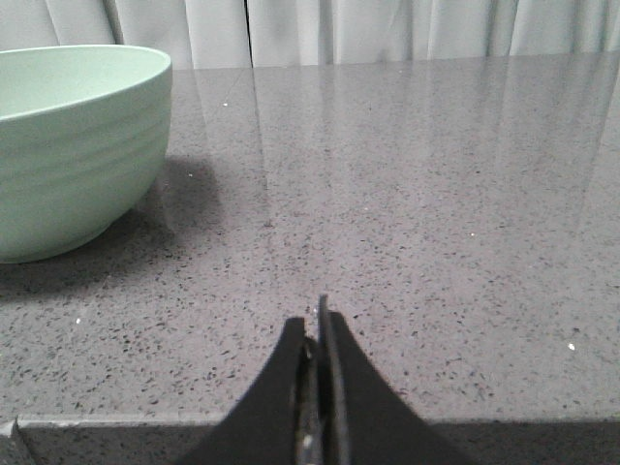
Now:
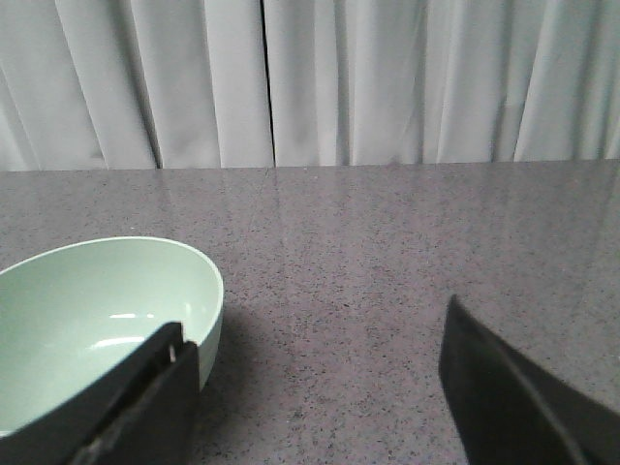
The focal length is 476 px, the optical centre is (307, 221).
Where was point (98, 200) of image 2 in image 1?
hidden
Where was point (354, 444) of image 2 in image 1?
[332, 244]
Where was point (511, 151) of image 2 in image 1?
[506, 46]
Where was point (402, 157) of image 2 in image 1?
[390, 53]
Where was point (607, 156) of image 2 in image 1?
[608, 48]
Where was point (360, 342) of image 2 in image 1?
[342, 175]
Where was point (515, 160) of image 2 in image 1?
[511, 54]
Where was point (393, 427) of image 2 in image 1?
[380, 231]
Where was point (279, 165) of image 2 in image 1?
[257, 65]
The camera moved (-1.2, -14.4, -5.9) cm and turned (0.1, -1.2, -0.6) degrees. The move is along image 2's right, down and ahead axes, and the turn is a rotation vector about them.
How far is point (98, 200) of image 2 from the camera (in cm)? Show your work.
Match in image 1: hidden, so can't triangulate
Depth by eye ≈ 71.3 cm
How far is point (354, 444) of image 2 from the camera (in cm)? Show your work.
Match in image 1: (332, 244)
Lens distortion: small
With the camera's turn undone = (332, 244) rotated by (-0.1, 1.2, 0.6) degrees = (342, 245)
Parallax in y = 245 - 444 = -199 px
Pixels from centre = 245 - 221 = 24 px
Depth = (focal length · move down - pixels from centre · move ahead) / parallax = (476 · (-14.4) - 24 · (-5.9)) / (-199) = (-6854.4 - (-141.6)) / (-199) = -6712.8 / (-199) = 33.7 cm
